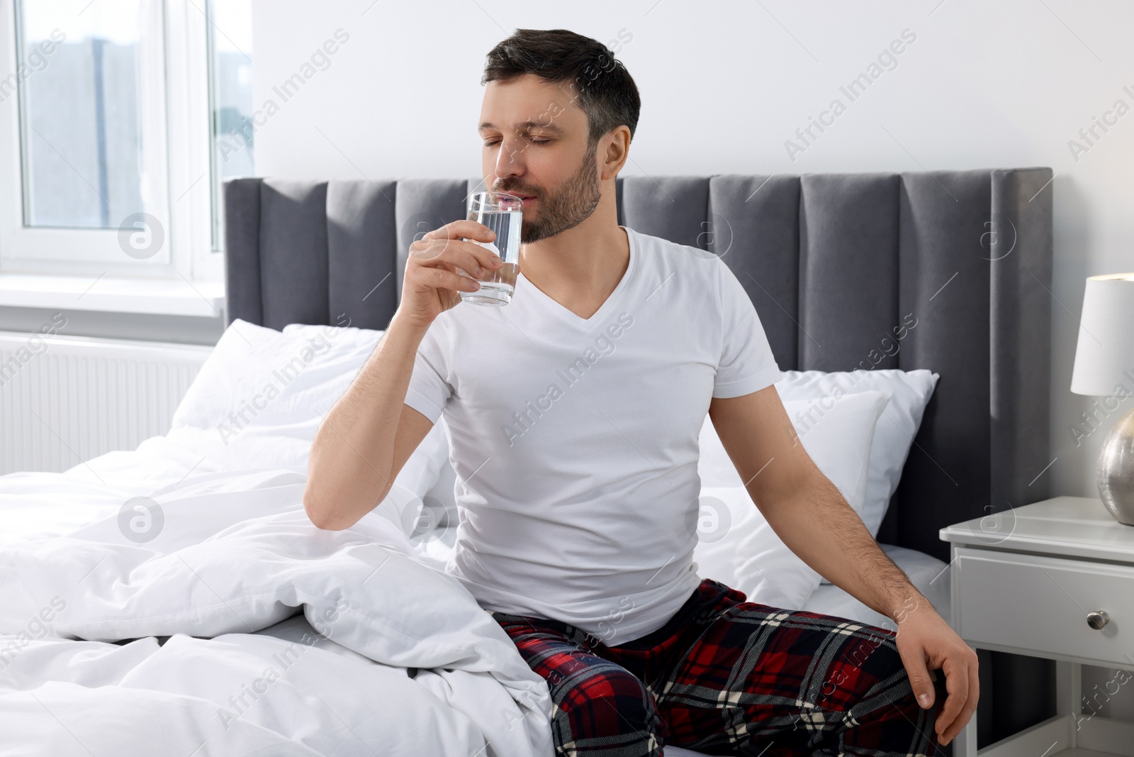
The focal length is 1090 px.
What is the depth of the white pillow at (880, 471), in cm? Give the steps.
Opposite edges: (874, 369), (874, 536)
Actual size ≈ 29.5 cm
Size in the image = 536 − 369 = 167 px
Distance = focal length × actual size / size in the image = 1090 × 29.5 / 167 = 192.5 cm
